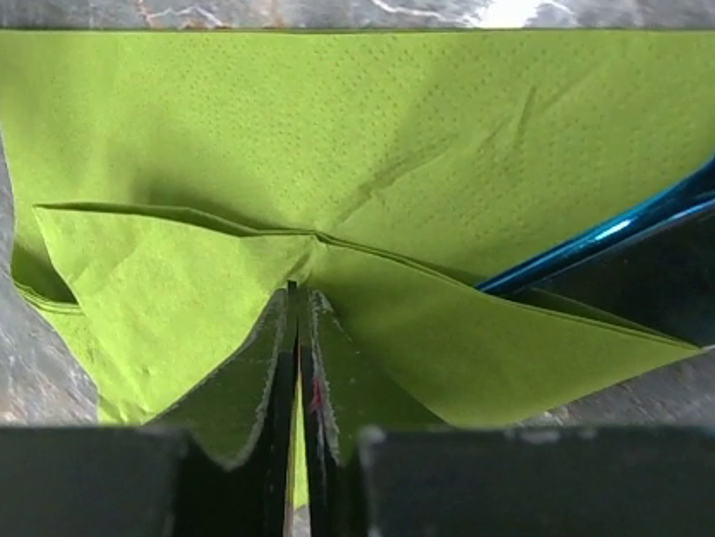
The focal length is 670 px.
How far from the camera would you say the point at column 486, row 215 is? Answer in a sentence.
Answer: The point at column 486, row 215 appears at a camera distance of 12.0 cm.
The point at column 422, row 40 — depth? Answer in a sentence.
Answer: The depth of the point at column 422, row 40 is 11.5 cm.
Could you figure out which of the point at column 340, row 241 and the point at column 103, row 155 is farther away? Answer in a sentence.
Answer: As for the point at column 340, row 241 and the point at column 103, row 155, the farther away is the point at column 103, row 155.
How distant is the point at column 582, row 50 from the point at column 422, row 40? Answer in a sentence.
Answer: From the point at column 422, row 40 to the point at column 582, row 50 it is 2.7 cm.
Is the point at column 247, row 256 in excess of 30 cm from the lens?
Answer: No.
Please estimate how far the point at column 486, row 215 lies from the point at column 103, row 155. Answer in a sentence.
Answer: The distance of the point at column 486, row 215 from the point at column 103, row 155 is about 11.0 cm.
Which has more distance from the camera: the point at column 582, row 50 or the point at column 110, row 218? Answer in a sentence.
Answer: Of the point at column 110, row 218 and the point at column 582, row 50, the one sitting further away is the point at column 110, row 218.
